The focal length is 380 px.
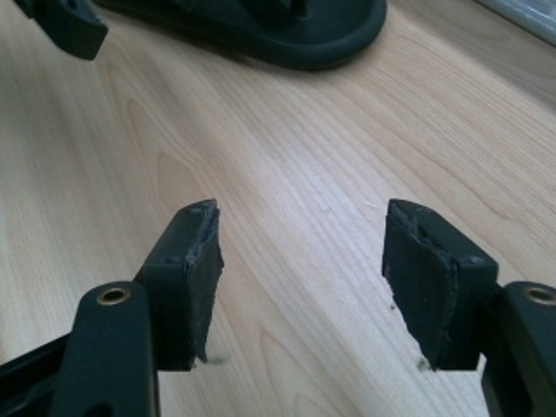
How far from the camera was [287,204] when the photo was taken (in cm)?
20.5

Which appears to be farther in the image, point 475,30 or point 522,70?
point 475,30

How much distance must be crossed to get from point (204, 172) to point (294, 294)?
0.09 metres

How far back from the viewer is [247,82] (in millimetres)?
255

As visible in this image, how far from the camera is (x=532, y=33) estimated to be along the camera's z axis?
0.785 feet

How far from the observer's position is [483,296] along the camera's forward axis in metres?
0.07

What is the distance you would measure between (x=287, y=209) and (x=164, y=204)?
2.83 inches

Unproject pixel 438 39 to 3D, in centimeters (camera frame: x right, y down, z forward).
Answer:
(10.5, -11.1, 24.8)

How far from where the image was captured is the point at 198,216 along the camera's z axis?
92 millimetres

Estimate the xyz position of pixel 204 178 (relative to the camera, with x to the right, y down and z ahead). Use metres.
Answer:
(-0.044, -0.018, 0.222)

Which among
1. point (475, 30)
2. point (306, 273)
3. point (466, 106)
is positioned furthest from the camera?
point (475, 30)

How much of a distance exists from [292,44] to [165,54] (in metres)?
0.10

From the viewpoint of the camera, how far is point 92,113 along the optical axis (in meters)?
0.26

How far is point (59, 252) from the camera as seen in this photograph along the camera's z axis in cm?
21.2

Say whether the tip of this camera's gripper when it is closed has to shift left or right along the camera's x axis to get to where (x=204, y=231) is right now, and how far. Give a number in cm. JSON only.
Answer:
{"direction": "left", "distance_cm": 2.4}

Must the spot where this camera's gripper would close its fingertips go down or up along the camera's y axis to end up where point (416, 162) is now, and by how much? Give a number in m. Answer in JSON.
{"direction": "up", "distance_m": 0.031}

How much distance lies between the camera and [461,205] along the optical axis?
191 mm

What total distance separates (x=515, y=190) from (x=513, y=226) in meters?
0.02

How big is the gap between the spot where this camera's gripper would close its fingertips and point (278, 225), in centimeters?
8.8

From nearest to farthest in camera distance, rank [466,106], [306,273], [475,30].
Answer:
[306,273] → [466,106] → [475,30]

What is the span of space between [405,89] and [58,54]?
0.27 metres

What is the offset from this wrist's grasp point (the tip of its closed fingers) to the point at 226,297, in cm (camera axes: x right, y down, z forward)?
(-3.2, 3.8, 7.3)

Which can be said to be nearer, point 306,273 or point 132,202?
point 306,273

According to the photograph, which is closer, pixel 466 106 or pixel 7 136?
pixel 466 106

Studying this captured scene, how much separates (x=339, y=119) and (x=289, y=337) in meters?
0.13

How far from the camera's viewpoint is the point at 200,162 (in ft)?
0.75

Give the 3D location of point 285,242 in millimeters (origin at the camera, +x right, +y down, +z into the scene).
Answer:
(4, 17, 195)
